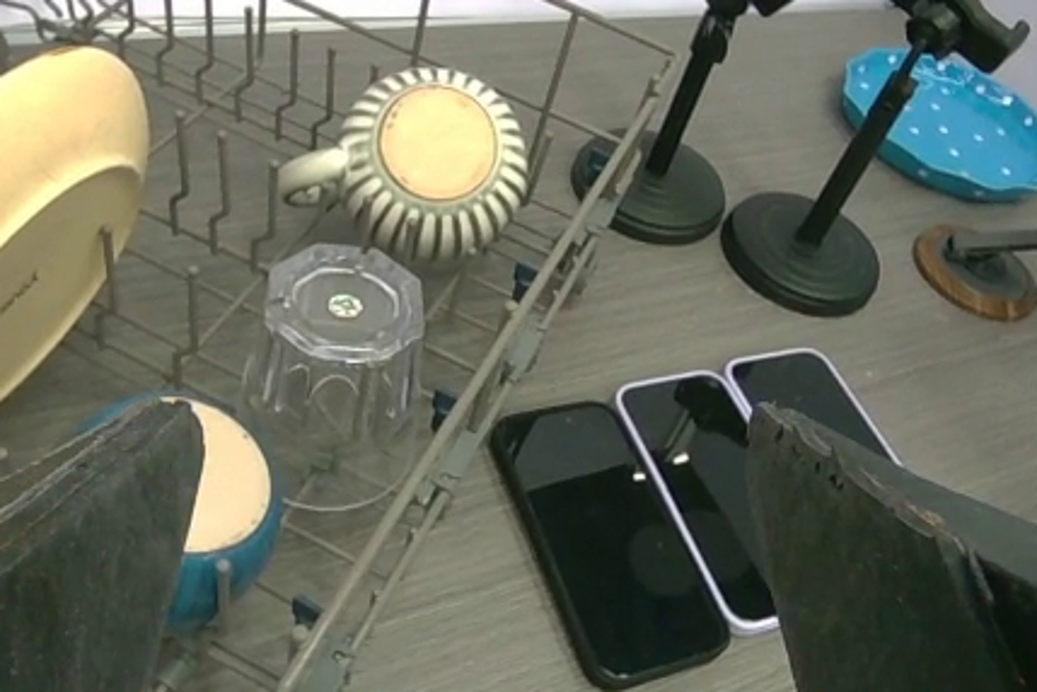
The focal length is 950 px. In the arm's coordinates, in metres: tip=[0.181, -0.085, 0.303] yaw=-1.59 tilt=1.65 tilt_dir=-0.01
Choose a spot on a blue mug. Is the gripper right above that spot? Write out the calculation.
Blue mug: pixel (235, 523)
Spot straight below the gripper: below the image
Gap right in the image: about -0.050 m
Gap up in the image: about 0.082 m
Image right, in the arm's axes = (cos(yaw), sin(yaw)) = (cos(-1.59), sin(-1.59)) = (-0.019, -1.000)
Image up, in the arm's axes = (-sin(yaw), cos(yaw)) = (1.000, -0.019)
Move = gap right * image right + gap up * image up = -0.050 * (-0.019, -1.000) + 0.082 * (1.000, -0.019) = (0.083, 0.048) m
Target = tip + move = (0.181, -0.085) + (0.083, 0.048) = (0.264, -0.037) m
Length of the move = sqrt(0.083^2 + 0.048^2) = 0.096 m
Lined up (within 0.02 m)? 0.096 >= 0.02, so no
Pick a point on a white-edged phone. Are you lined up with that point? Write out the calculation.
White-edged phone: pixel (687, 422)
Spot straight below the gripper: below the image
Gap right in the image: about 0.173 m
Gap up in the image: about 0.230 m
Image right, in the arm's axes = (cos(yaw), sin(yaw)) = (cos(-1.59), sin(-1.59)) = (-0.019, -1.000)
Image up, in the arm's axes = (-sin(yaw), cos(yaw)) = (1.000, -0.019)
Move = gap right * image right + gap up * image up = 0.173 * (-0.019, -1.000) + 0.230 * (1.000, -0.019) = (0.227, -0.177) m
Target = tip + move = (0.181, -0.085) + (0.227, -0.177) = (0.408, -0.262) m
Length of the move = sqrt(0.227^2 + (-0.177)^2) = 0.288 m
Lined up (within 0.02 m)? 0.288 >= 0.02, so no
